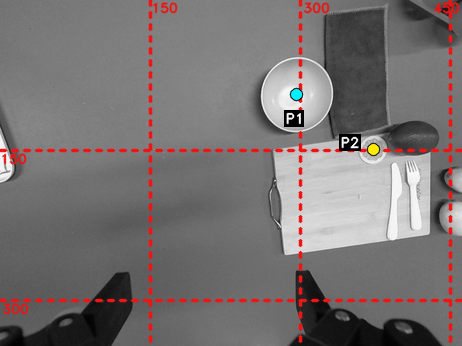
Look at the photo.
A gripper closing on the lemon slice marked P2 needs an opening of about 59 mm.
